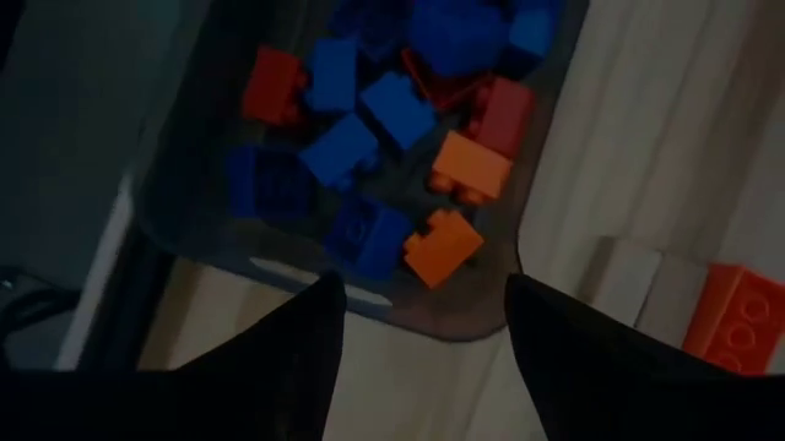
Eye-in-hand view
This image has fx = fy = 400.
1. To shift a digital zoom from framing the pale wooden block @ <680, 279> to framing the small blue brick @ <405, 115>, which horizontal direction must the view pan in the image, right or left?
left
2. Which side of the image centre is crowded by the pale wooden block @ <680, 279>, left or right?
right
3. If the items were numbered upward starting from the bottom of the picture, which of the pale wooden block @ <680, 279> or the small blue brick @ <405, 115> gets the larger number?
the small blue brick
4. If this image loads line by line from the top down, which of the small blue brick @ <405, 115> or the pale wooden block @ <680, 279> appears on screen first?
the small blue brick
